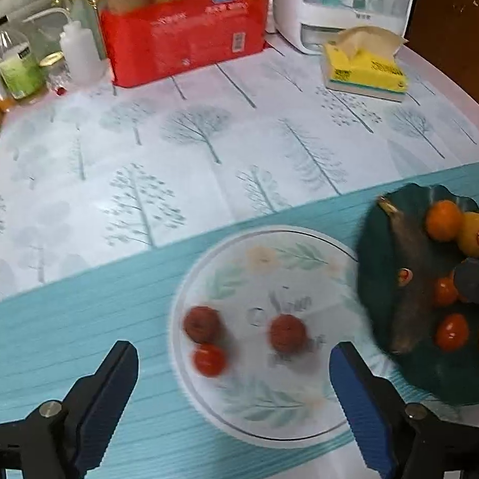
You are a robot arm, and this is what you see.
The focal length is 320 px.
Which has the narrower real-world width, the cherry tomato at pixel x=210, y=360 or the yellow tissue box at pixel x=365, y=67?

the cherry tomato

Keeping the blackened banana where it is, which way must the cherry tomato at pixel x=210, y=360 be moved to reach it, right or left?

right

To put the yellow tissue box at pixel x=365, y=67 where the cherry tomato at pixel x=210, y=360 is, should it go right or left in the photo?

left

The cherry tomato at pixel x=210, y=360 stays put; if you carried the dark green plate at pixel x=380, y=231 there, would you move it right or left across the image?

left

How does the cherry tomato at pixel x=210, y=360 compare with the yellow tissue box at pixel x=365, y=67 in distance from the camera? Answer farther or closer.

closer

